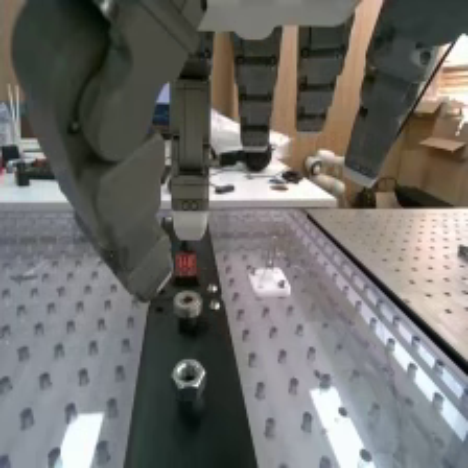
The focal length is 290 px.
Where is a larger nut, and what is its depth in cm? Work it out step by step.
Pixel: (189, 377)
Edge pixels: (174, 381), (205, 381)
Apparent size = 205 − 174 = 31 px
Real size ≈ 1.9 cm
Depth = focal length × real size ÷ apparent size = 290 × 1.9 ÷ 31 = 17.8 cm
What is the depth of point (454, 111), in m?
2.590
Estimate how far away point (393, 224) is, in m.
0.500
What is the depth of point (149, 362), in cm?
20.4
